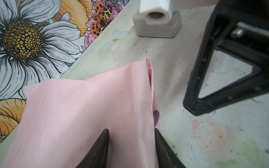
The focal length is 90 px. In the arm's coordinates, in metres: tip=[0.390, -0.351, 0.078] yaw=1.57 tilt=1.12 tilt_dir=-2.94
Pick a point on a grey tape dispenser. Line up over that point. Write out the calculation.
Grey tape dispenser: pixel (157, 31)
Going straight down, the gripper lands at: (130, 135)
Error right in the picture ≈ 0.057 m
Error up in the picture ≈ 0.218 m
Picture right, in the arm's axes = (cos(yaw), sin(yaw)) = (cos(1.57), sin(1.57)) = (0.001, 1.000)
Picture up, in the arm's axes = (-sin(yaw), cos(yaw)) = (-1.000, 0.001)
Move = error right × picture right + error up × picture up = 0.057 × (0.001, 1.000) + 0.218 × (-1.000, 0.001) = (-0.218, 0.057) m
Goal = tip + move = (0.390, -0.351) + (-0.218, 0.057) = (0.172, -0.294) m
Length of the move = √((-0.218)² + 0.057²) = 0.225 m
Lined up before the move (within 0.02 m)? 0.225 ≥ 0.02, so no
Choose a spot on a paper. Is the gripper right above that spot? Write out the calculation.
Paper: pixel (87, 109)
Going straight down, the gripper lands at: (130, 135)
Error right in the picture ≈ -0.051 m
Error up in the picture ≈ 0.028 m
Picture right, in the arm's axes = (cos(yaw), sin(yaw)) = (cos(1.57), sin(1.57)) = (0.001, 1.000)
Picture up, in the arm's axes = (-sin(yaw), cos(yaw)) = (-1.000, 0.001)
Move = error right × picture right + error up × picture up = -0.051 × (0.001, 1.000) + 0.028 × (-1.000, 0.001) = (-0.028, -0.051) m
Goal = tip + move = (0.390, -0.351) + (-0.028, -0.051) = (0.362, -0.402) m
Length of the move = √((-0.028)² + (-0.051)²) = 0.058 m
Lined up (within 0.02 m)? 0.058 ≥ 0.02, so no
